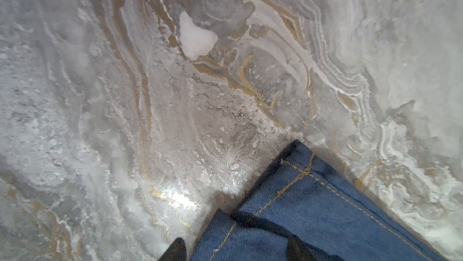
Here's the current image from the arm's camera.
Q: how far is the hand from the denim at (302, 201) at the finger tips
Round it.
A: Something like 5 cm.
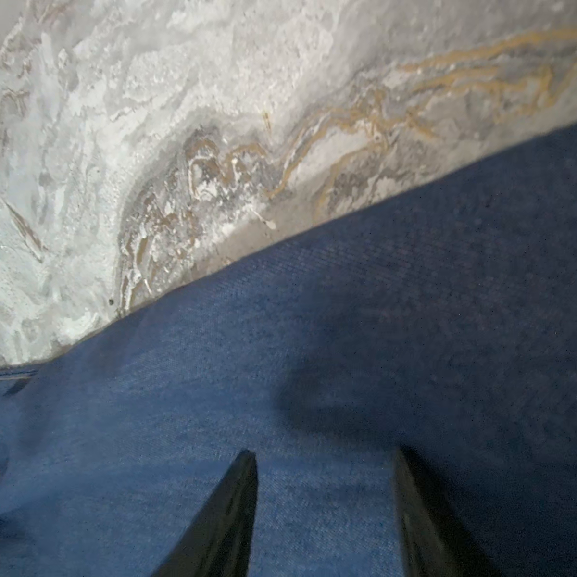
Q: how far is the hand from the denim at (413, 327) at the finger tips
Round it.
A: Something like 5 cm.
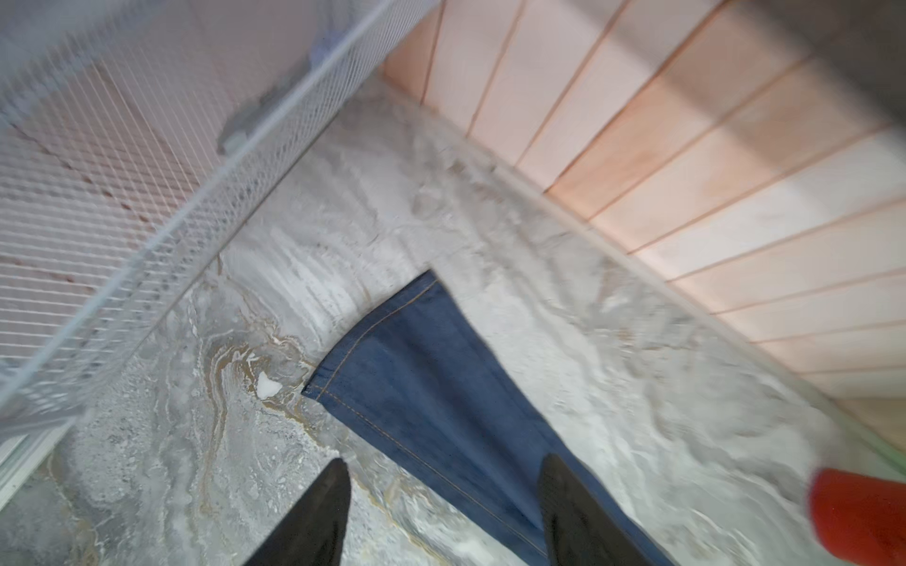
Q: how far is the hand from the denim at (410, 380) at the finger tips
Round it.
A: Something like 19 cm.
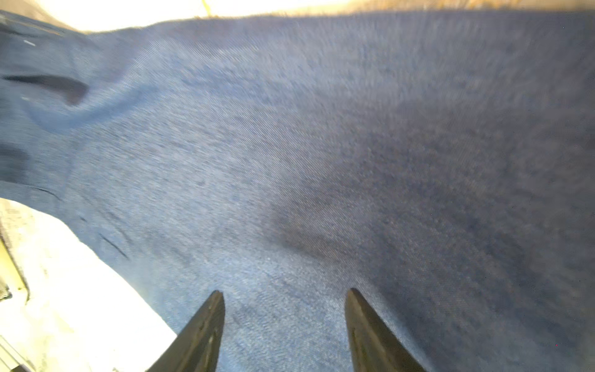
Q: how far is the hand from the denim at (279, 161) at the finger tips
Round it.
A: Something like 7 cm.
